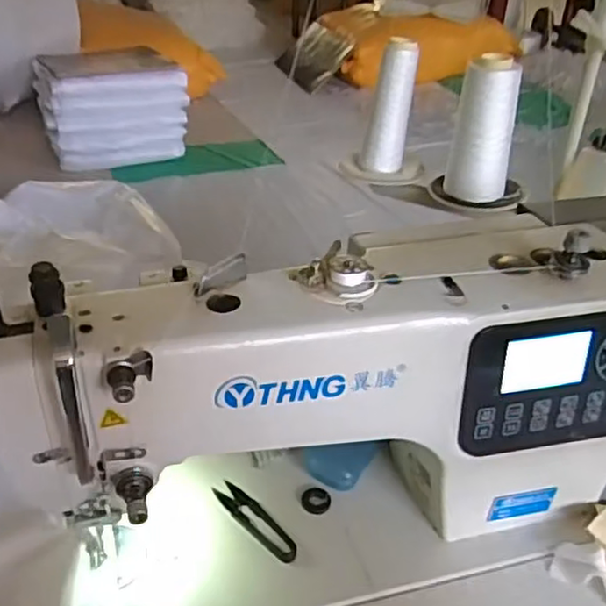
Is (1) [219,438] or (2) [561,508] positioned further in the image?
(2) [561,508]

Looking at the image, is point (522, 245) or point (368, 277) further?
point (522, 245)

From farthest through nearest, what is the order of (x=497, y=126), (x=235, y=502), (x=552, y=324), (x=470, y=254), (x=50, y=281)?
(x=497, y=126), (x=235, y=502), (x=470, y=254), (x=552, y=324), (x=50, y=281)

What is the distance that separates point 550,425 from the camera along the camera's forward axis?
0.49 m

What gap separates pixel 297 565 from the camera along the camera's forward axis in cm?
52.9

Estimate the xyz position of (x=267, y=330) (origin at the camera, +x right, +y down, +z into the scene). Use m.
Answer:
(-0.022, 0.017, 0.409)

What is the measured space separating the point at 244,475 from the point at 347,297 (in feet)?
0.80

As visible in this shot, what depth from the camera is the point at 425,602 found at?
514 millimetres

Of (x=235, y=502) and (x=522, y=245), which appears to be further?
(x=235, y=502)

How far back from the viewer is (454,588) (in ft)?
1.72

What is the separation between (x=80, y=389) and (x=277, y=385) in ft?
0.39

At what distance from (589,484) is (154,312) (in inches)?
15.41

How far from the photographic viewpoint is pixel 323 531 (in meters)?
0.56

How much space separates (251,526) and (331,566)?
72mm

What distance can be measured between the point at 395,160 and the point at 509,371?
531mm

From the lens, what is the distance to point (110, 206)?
200.5cm

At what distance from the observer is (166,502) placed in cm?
56.9

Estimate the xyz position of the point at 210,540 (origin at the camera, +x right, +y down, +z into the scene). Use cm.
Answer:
(-7.5, 19.3, 54.0)

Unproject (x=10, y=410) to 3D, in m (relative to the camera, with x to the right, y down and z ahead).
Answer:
(-0.168, 0.062, 0.379)

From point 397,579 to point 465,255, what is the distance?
0.849 ft

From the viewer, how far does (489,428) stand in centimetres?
47.1

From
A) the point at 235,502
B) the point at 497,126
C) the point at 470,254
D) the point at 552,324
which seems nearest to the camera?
the point at 552,324

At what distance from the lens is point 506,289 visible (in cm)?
45.6
